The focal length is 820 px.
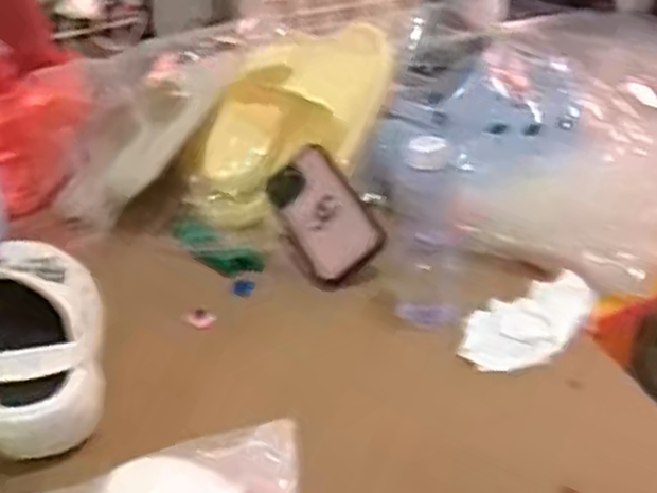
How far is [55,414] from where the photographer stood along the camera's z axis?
0.61 metres

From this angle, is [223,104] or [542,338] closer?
[542,338]

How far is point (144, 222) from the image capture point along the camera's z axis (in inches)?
35.02

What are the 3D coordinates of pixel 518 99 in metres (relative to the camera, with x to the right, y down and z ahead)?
(0.198, -0.153, 0.856)

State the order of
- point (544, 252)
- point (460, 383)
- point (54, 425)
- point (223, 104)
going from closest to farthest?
point (54, 425) < point (460, 383) < point (544, 252) < point (223, 104)

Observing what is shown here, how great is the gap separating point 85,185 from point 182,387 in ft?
1.11

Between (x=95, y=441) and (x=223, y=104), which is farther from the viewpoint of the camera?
(x=223, y=104)

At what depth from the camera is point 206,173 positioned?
0.92m

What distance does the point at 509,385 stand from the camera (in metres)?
0.67

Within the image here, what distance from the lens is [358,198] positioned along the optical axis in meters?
0.82

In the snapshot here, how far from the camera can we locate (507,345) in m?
0.70

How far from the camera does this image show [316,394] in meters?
0.69

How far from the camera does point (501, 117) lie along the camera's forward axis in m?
0.86

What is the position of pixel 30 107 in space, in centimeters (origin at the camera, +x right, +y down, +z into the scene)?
(-32.9, -15.3, 90.8)

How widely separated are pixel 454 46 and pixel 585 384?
16.42 inches

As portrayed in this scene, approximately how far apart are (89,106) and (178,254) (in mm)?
222

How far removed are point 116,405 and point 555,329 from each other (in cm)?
38.4

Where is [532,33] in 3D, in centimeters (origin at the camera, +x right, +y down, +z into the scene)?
(65.2, -67.9, 263.8)

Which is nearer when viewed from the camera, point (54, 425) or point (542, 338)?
point (54, 425)

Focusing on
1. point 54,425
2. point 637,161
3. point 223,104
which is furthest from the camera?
point 223,104

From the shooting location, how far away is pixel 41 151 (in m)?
0.92

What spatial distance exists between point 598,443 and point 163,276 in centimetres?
43.2

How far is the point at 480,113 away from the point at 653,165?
0.611ft
